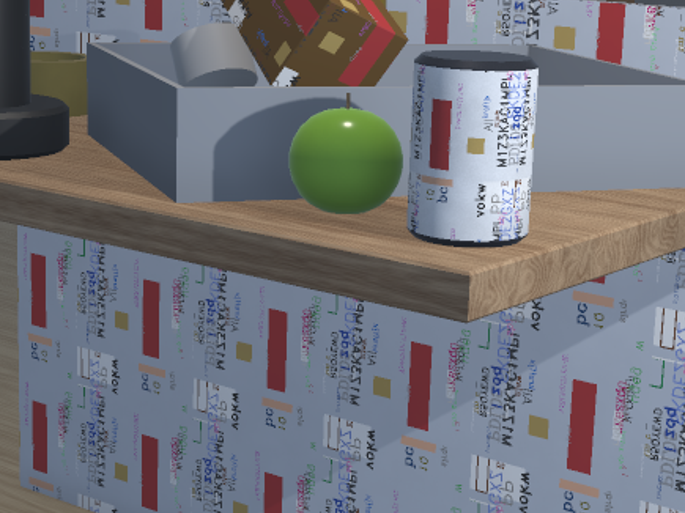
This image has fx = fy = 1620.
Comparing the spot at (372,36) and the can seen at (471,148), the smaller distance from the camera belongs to the can seen at (471,148).
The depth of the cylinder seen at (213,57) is 1.17 meters.
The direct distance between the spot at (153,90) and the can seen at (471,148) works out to 0.27 meters.
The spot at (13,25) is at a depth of 1.20 meters.
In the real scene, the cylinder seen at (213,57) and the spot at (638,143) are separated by 0.31 meters, point to point.
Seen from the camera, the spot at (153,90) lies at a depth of 1.10 meters.
